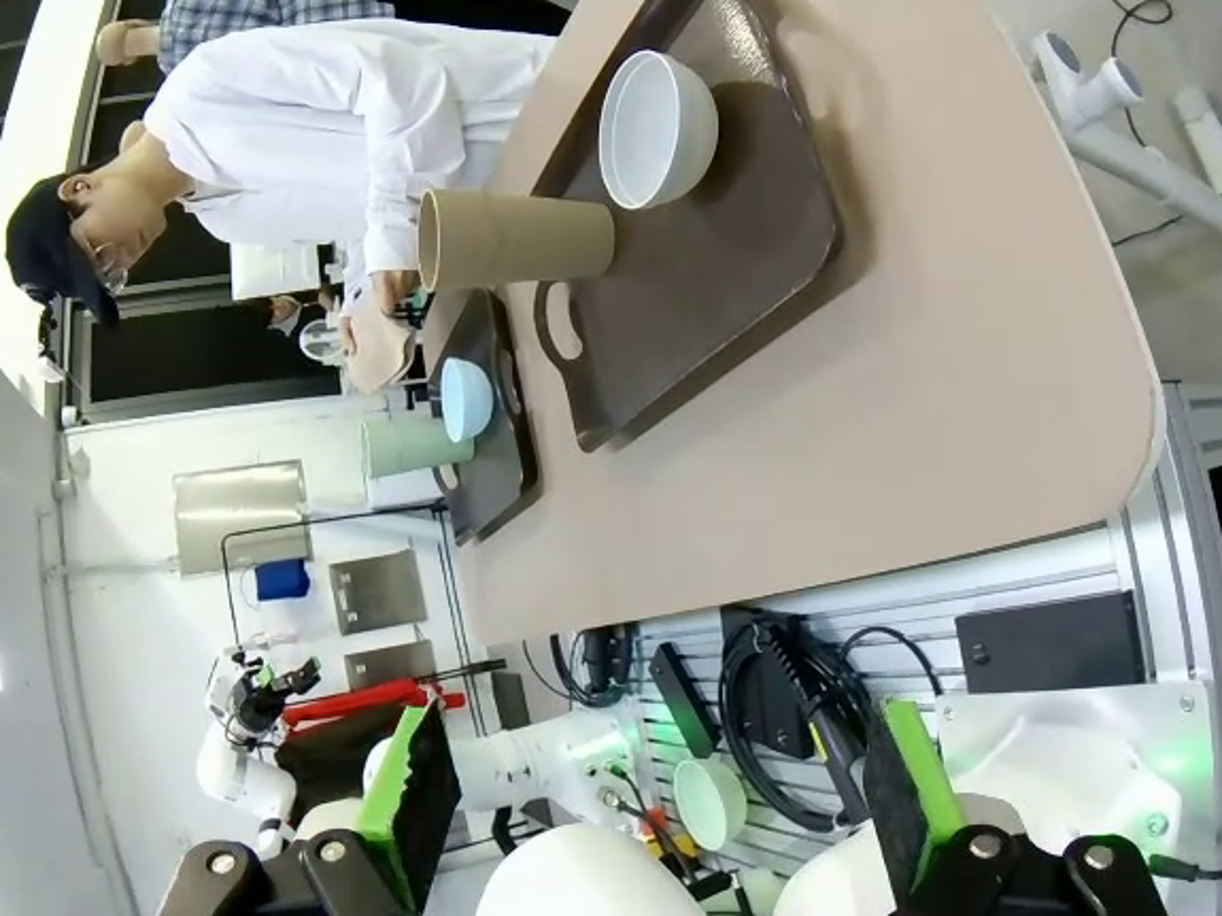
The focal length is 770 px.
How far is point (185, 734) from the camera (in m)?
3.858
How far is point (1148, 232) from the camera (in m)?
1.012
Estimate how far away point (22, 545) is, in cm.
306.3
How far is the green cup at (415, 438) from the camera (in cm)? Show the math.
True span ≈ 7.7 cm
Edge pixels: (413, 417), (420, 469)
Span in the image = √((420 − 413)² + (469 − 417)²) = 52 px
Depth = focal length × true span ÷ span in the image = 770 × 7.7 ÷ 52 = 114.0 cm
